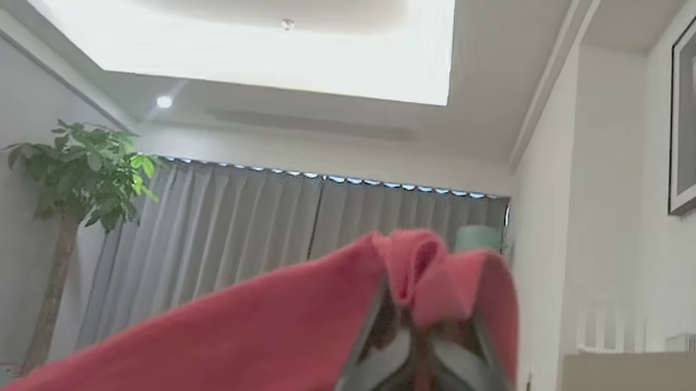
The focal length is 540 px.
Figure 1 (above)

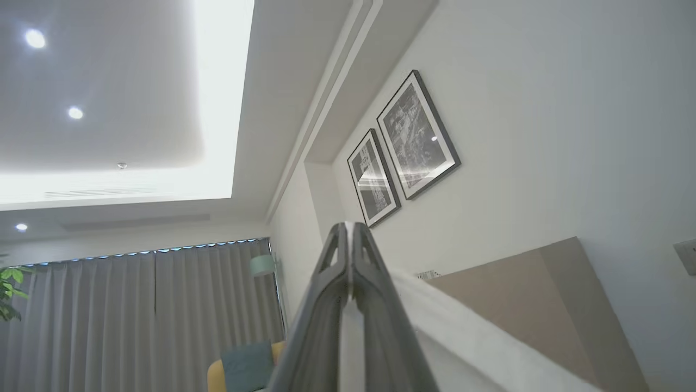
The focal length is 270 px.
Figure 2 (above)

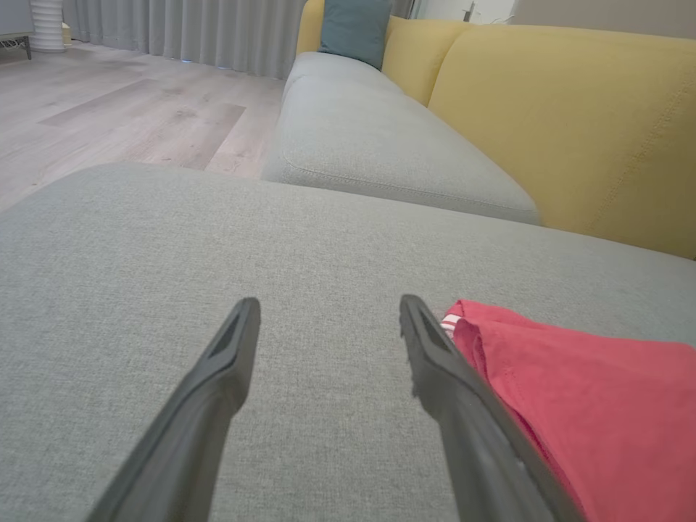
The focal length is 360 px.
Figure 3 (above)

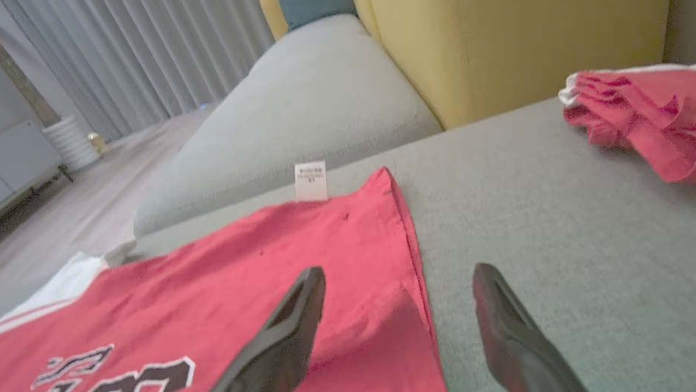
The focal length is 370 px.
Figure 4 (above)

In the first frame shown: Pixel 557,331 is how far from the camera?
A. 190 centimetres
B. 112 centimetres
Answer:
A.
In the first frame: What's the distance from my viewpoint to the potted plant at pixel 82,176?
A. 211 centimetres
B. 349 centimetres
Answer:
B.
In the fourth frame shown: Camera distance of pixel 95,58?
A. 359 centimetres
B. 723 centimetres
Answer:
A.
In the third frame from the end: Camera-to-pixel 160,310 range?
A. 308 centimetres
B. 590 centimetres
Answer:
A.
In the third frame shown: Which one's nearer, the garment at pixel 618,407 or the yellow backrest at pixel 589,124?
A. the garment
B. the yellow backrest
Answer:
A.
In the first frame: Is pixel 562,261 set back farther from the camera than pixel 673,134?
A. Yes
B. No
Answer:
A.
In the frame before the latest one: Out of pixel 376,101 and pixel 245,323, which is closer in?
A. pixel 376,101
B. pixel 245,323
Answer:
B.
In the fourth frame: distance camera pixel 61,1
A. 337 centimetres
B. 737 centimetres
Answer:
A.
